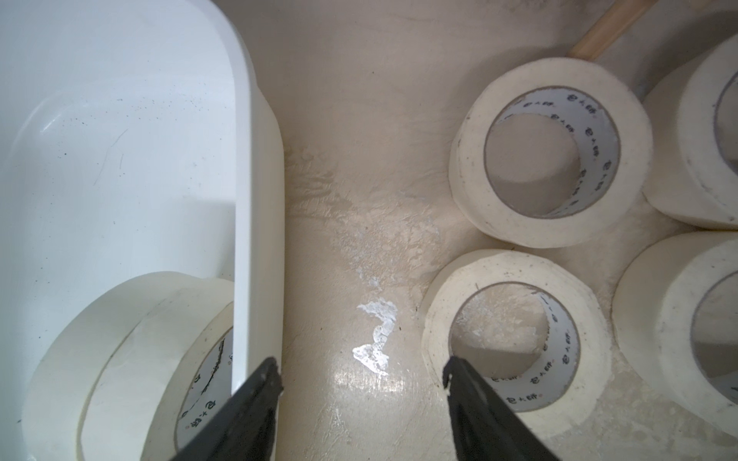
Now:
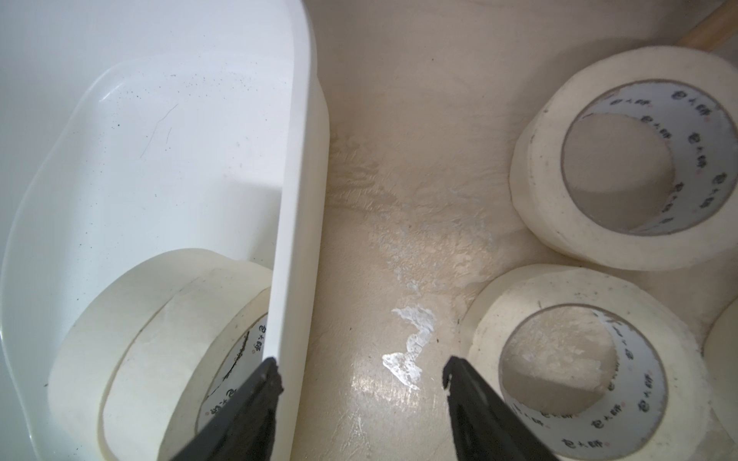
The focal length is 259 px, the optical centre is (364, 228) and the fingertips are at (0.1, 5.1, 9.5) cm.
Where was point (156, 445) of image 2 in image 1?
[136, 457]
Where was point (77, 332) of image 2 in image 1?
[46, 366]
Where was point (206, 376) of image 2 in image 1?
[180, 389]
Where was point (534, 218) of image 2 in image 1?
[467, 211]
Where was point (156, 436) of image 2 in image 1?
[136, 449]
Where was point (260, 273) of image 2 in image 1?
[226, 288]
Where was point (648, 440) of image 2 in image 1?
[569, 386]
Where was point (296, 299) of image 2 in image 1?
[261, 309]
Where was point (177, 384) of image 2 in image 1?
[152, 399]
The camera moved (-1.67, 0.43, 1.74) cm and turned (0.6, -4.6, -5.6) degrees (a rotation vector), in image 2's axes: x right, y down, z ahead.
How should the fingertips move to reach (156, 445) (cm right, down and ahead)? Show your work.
Match in image 1: (136, 457)
Lens distortion: small, but non-square pixels can throw off triangulation
Estimated depth: about 11.0 cm
Right of the camera: about -8.9 cm
Down from the camera: about 8.6 cm
Offset = (right, down, depth) - fingertips = (-8.9, 8.6, 11.0) - (0.1, 5.1, 9.5) = (-9.0, 3.5, 1.5) cm
Between the fingers? no
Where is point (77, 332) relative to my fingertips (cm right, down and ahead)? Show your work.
Match in image 1: (46, 366)
Lens distortion: small
Without the rotation = (46, 366) rotated by (-0.6, 4.6, 5.6) degrees = (82, 329)
Disparity in x = 82 - 77 = 5 px, too small to triangulate
Estimated depth: about 12.5 cm
Right of the camera: about -13.9 cm
Down from the camera: about 4.7 cm
Offset = (right, down, depth) - fingertips = (-13.9, 4.7, 12.5) - (0.1, 5.1, 9.5) = (-14.0, -0.4, 3.0) cm
Between the fingers? no
